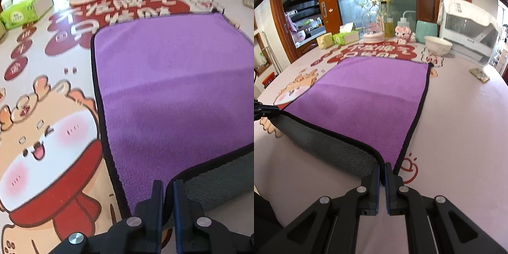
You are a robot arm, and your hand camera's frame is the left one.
Q: Does the tablecloth located at (39, 152) lie beyond 3.9 inches of the camera? Yes or no?
A: yes
Q: Between the tablecloth located at (39, 152) and the spot at (79, 206), how far is it?
A: Around 3.3 inches, point to point.
Q: Can you tell me whether the purple towel located at (184, 92) or the grey underside located at (250, 167) is closer to the camera?
A: I'd say the grey underside.
Q: Could you estimate how far the spot at (70, 225) is from the camera?
A: I'd estimate 6.4 inches.
Q: How far is the spot at (135, 163) from where the picture was taken?
A: Depth: 7.2 inches.
Q: camera to the spot at (79, 206) distance pls
A: It's 6.8 inches away.
Q: How much more remote from the camera is the spot at (107, 30) than the spot at (153, 75)?
A: The spot at (107, 30) is farther by 2.7 inches.
